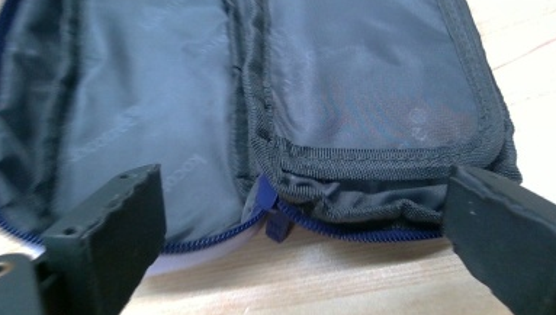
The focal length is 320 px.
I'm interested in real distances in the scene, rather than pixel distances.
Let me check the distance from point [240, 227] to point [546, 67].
5.9 in

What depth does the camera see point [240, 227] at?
5.4 in

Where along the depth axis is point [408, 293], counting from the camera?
4.7 in

